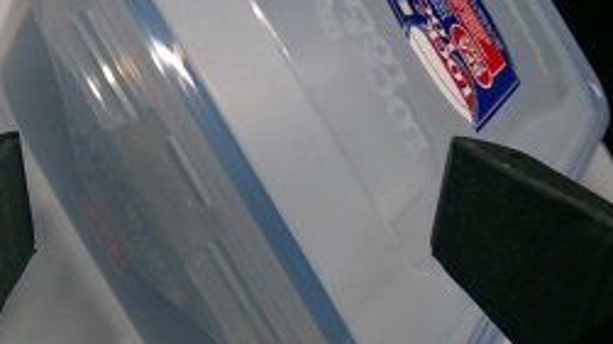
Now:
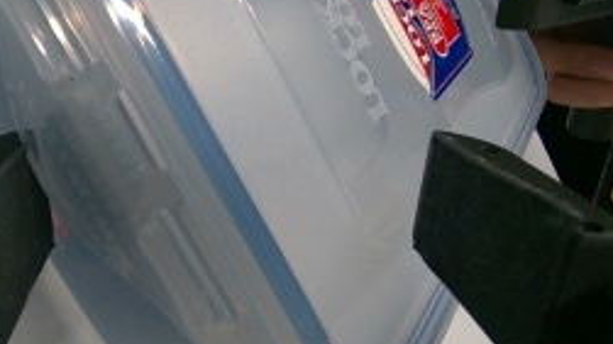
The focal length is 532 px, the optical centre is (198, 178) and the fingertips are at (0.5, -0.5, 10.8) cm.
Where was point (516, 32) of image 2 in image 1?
[572, 57]
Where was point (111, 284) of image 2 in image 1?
[167, 311]
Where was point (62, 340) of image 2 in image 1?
out of view
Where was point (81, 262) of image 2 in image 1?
[139, 291]
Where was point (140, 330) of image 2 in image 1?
out of view
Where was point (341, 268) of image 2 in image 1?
[382, 298]
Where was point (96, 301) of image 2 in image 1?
[153, 327]
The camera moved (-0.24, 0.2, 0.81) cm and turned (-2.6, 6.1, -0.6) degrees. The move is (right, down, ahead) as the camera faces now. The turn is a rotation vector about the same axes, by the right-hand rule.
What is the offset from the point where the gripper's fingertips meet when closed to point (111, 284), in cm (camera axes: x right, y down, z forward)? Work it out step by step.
Match in image 1: (167, 311)
Lens distortion: small
With the camera's turn undone = (167, 311) rotated by (2.6, -6.1, 0.6) degrees = (109, 286)
Parallax in x = 109 − 111 = -2 px, too small to triangulate
Depth ≈ 11.5 cm
Right of the camera = (x − centre x) × depth / focal length = (111 − 198) × 11.5 / 532 = -1.9 cm
Down from the camera = (y − centre y) × depth / focal length = (284 − 178) × 11.5 / 532 = 2.3 cm
From the fingertips = (right, down, depth) − fingertips = (-1.9, 2.3, 11.5) − (0.5, -0.5, 10.8) = (-2.4, 2.8, 0.7) cm
Between the fingers? no
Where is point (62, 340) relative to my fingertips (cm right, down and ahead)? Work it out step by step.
Match in image 1: out of view, so can't triangulate
Depth ≈ 12.4 cm
Right of the camera = (x − centre x) × depth / focal length = (62 − 198) × 12.4 / 532 = -3.2 cm
Down from the camera = (y − centre y) × depth / focal length = (340 − 178) × 12.4 / 532 = 3.8 cm
From the fingertips = (right, down, depth) − fingertips = (-3.2, 3.8, 12.4) − (0.5, -0.5, 10.8) = (-3.7, 4.3, 1.6) cm
Between the fingers? no
